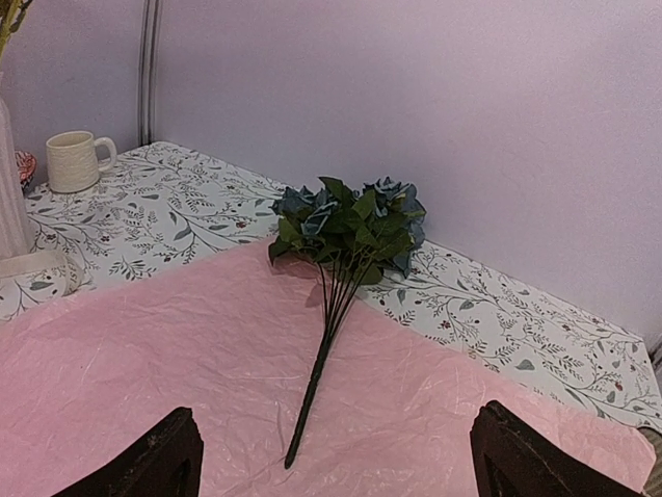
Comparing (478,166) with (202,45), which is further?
(202,45)

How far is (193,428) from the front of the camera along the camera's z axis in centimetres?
9.0

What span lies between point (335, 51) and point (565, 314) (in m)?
0.563

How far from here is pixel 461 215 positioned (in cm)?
53.7

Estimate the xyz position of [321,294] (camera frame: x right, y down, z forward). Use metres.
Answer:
(-0.011, 0.055, 0.420)

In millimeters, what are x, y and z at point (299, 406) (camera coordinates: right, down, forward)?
(-27, 138, 288)

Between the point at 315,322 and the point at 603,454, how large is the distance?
355mm

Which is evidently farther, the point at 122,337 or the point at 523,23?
the point at 523,23

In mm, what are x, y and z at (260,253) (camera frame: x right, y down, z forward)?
(-94, 6, 464)

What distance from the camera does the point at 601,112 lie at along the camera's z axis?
370 mm

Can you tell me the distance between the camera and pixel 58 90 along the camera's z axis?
50.3 cm

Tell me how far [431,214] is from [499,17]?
0.328 m

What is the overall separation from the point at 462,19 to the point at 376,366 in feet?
1.531

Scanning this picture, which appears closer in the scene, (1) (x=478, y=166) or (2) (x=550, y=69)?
(2) (x=550, y=69)

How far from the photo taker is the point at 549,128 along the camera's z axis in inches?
16.41

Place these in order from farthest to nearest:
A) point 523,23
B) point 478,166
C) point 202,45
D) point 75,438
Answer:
1. point 202,45
2. point 478,166
3. point 523,23
4. point 75,438

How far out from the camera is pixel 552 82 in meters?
0.387

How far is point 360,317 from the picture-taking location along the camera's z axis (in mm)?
398

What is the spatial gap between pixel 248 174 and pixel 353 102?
25.5 cm

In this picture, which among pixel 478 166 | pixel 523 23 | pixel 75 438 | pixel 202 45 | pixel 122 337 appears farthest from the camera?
pixel 202 45

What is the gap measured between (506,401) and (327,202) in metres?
0.320

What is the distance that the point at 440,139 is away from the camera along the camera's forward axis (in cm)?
50.0

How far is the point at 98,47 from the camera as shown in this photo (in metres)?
0.535
